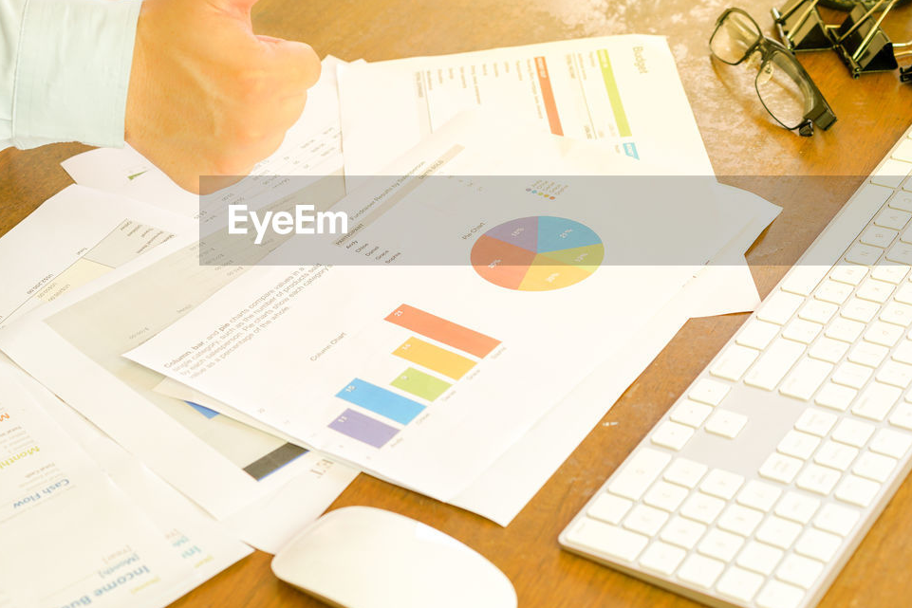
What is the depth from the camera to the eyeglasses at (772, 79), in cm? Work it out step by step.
Edge pixels: (719, 17), (826, 129)
Real span across the line of sight: about 13.3 cm
Span in the image = sqrt((826 - 719)^2 + (129 - 17)^2) = 155 px
Focal length: about 1010 px
Depth = focal length * real span / span in the image = 1010 * 13.3 / 155 = 86.7 cm
